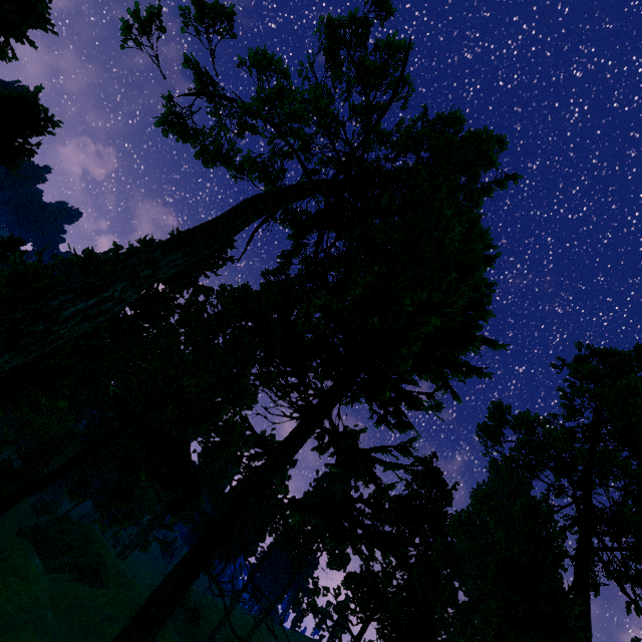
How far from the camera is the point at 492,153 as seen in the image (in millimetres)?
24438

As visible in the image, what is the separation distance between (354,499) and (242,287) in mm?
16185

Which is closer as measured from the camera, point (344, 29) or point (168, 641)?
point (344, 29)

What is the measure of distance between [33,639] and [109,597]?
46.1ft

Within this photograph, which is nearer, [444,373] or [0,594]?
[444,373]

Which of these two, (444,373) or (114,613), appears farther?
(114,613)

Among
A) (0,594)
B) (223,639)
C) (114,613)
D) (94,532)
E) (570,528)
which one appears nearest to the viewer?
(570,528)

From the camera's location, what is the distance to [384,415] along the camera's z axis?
32125 mm

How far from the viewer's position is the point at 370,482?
25.9 meters

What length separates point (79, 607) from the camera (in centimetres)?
3900

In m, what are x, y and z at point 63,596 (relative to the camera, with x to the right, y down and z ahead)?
(-31.76, 33.99, 39.62)

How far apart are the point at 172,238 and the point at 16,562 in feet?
157

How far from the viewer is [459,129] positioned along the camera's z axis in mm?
35656

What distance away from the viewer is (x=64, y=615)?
1486 inches

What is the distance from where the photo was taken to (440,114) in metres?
36.2

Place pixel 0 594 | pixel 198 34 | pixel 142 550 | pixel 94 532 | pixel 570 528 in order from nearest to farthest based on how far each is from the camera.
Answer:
1. pixel 198 34
2. pixel 570 528
3. pixel 0 594
4. pixel 94 532
5. pixel 142 550

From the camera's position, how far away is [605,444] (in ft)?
75.9

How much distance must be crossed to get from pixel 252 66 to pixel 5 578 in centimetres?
5364

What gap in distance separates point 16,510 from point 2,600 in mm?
46652

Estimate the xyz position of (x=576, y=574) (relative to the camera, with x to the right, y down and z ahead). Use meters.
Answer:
(12.37, 12.27, 15.55)

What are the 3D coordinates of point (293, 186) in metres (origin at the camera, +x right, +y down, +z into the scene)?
(-1.60, -7.83, 18.64)

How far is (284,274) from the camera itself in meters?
24.6

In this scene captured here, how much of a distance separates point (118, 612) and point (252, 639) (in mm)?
28111
